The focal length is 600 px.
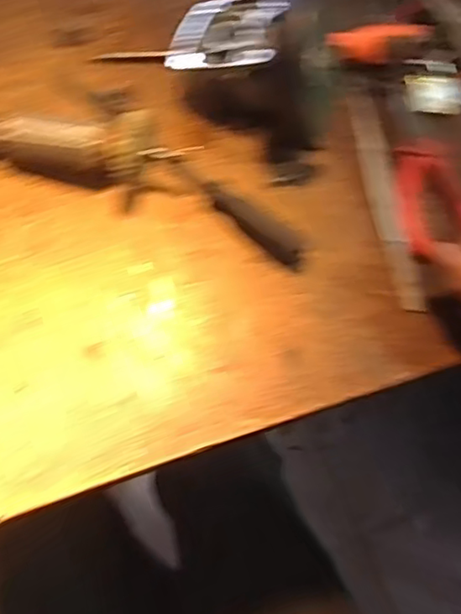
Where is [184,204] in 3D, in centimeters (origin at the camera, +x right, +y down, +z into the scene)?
(-3.1, -7.0, 40.4)

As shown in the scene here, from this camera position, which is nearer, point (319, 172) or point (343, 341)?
point (343, 341)

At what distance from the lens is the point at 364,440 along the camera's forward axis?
1.20m

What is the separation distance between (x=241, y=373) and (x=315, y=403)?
49 millimetres

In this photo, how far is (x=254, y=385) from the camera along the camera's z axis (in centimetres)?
37.1

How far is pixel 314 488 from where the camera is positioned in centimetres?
116.8

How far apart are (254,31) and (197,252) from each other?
154 mm

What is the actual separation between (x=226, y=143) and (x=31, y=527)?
47.8cm

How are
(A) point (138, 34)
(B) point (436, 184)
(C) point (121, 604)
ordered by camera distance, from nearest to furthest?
(B) point (436, 184), (A) point (138, 34), (C) point (121, 604)

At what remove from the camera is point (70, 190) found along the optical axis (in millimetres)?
401

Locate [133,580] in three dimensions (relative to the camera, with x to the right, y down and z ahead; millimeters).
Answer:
(-108, 306, 678)

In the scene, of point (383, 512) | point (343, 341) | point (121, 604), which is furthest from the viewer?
point (383, 512)

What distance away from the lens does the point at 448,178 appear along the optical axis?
0.43 meters

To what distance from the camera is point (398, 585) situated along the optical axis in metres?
1.13

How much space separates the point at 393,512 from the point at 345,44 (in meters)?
0.97

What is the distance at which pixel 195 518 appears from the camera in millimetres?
694

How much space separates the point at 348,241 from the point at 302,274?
0.135 ft

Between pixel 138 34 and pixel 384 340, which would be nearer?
pixel 384 340

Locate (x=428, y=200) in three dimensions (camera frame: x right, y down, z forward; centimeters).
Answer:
(13.8, -7.5, 42.0)

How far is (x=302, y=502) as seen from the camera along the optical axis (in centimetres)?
115.4

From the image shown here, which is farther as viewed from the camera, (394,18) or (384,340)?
(394,18)

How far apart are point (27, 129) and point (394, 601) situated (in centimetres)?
107.3

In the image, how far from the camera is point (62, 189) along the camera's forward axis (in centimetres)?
40.0
